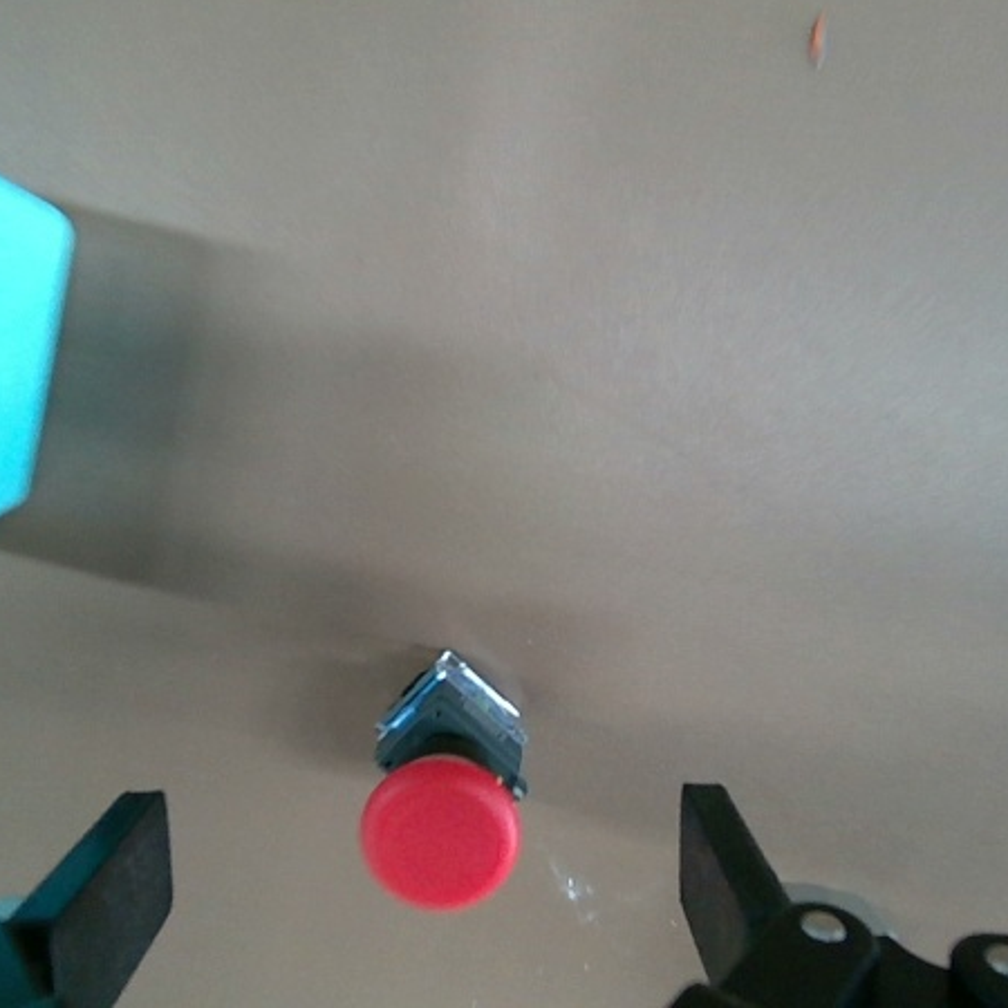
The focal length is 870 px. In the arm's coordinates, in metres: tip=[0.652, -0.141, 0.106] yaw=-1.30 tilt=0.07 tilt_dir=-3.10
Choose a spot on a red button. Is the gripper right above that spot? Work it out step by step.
Red button: pixel (440, 832)
Where the gripper would land: (457, 620)
Offset right in the picture ≈ -0.001 m
Offset up in the picture ≈ -0.029 m
Picture right, in the arm's axes = (cos(yaw), sin(yaw)) = (cos(-1.30), sin(-1.30)) = (0.267, -0.964)
Picture up, in the arm's axes = (-sin(yaw), cos(yaw)) = (0.964, 0.267)
Move = offset right × picture right + offset up × picture up = -0.001 × (0.267, -0.964) + (-0.029) × (0.964, 0.267) = (-0.028, -0.007) m
Goal = tip + move = (0.652, -0.141) + (-0.028, -0.007) = (0.624, -0.148) m
Distance to move = √((-0.028)² + (-0.007)²) = 0.029 m
Lined up (within 0.02 m)? 0.029 ≥ 0.02, so no
